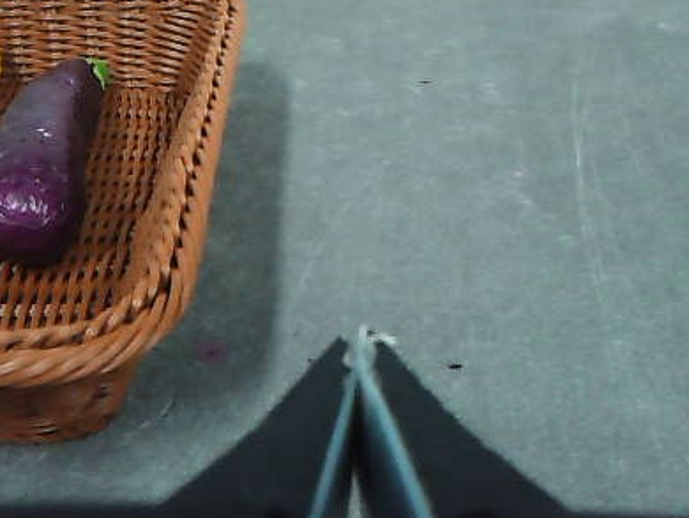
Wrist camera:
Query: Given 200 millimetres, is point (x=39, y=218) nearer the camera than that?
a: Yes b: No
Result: b: No
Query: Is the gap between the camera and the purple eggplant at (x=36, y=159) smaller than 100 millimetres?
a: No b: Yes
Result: a: No
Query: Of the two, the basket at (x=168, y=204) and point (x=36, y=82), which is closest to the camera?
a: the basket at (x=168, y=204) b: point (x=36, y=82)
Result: a: the basket at (x=168, y=204)
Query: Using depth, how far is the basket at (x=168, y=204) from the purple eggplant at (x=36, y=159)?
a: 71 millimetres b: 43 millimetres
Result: a: 71 millimetres
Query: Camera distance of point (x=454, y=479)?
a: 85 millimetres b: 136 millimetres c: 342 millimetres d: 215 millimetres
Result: a: 85 millimetres
